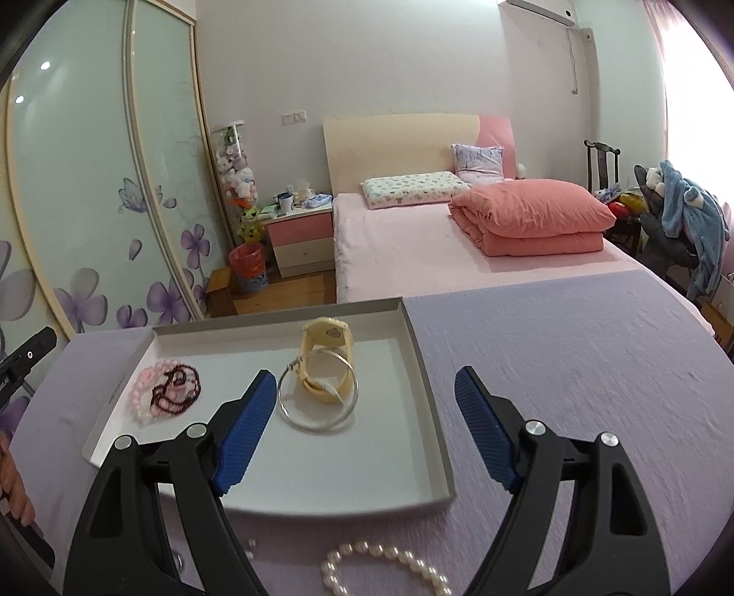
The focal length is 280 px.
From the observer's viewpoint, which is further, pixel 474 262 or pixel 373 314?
pixel 474 262

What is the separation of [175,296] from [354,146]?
1517mm

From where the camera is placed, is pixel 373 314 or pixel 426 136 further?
pixel 426 136

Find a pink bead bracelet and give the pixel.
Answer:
(146,381)

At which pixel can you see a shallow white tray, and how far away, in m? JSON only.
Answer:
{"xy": [413, 350], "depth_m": 0.253}

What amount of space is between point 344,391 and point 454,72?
7.671ft

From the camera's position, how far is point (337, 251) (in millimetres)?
1282

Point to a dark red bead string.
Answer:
(178, 389)

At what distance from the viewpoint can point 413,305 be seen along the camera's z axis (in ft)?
1.109

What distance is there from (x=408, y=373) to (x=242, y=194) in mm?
1946

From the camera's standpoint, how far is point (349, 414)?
220 mm

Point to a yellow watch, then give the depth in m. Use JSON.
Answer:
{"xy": [327, 342], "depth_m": 0.262}

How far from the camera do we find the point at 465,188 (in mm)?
1600

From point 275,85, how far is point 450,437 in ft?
7.348

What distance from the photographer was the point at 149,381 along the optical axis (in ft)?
0.814

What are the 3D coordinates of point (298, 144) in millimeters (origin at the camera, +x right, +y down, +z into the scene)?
(-498, -1119, 1810)

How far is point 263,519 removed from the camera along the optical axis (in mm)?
142

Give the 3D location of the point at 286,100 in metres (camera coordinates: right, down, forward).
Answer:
(-0.577, -1.420, 1.616)

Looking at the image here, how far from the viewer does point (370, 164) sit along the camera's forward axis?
1877 mm

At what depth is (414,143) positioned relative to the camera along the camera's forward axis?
1816 mm

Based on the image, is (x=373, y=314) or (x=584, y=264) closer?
(x=373, y=314)

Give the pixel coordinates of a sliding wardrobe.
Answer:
[92, 206]

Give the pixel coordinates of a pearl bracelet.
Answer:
(383,562)
